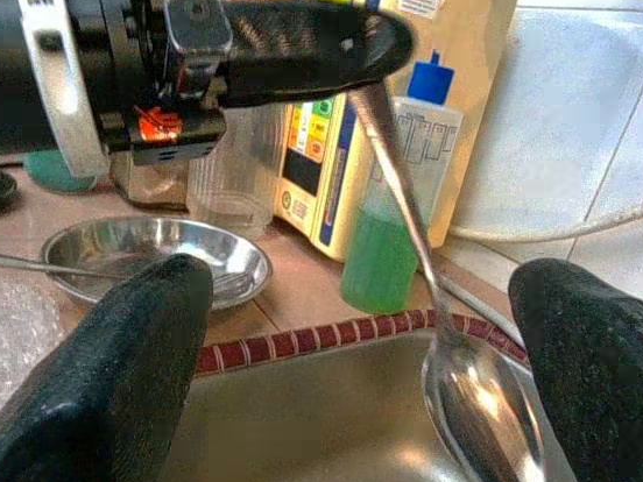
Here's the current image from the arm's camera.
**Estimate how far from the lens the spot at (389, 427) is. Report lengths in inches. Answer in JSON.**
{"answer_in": 15.9}

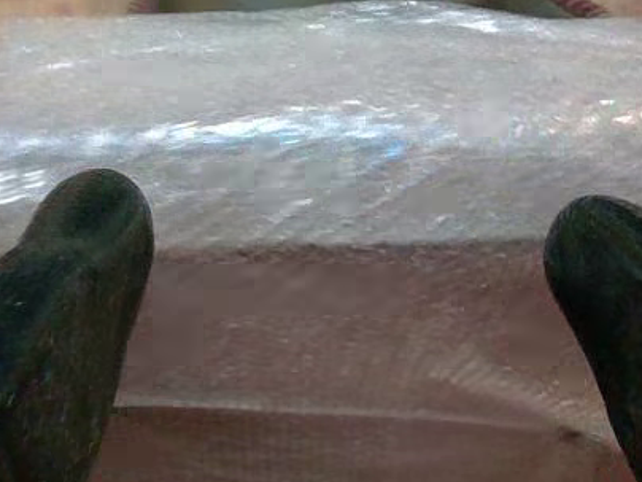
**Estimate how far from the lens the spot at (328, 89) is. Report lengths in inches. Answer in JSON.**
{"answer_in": 13.3}

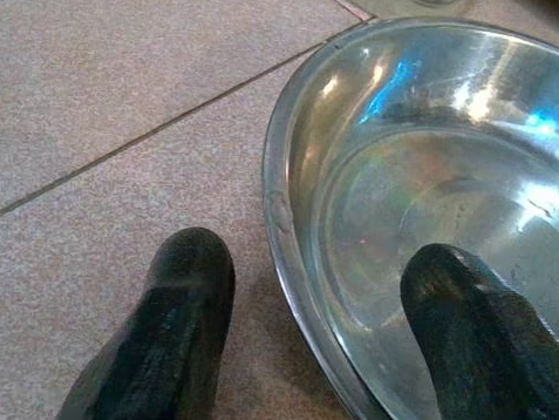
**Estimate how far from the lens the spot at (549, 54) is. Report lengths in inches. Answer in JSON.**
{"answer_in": 6.3}

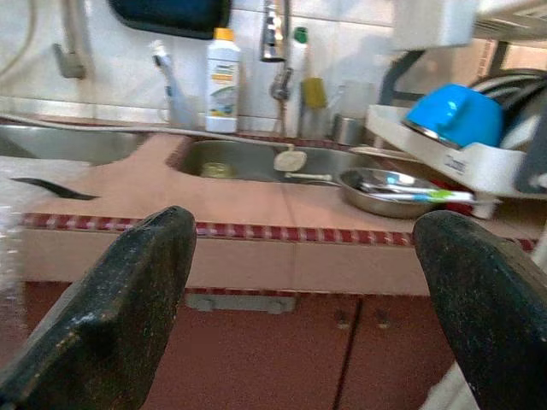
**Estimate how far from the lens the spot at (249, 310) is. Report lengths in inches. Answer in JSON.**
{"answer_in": 18.0}

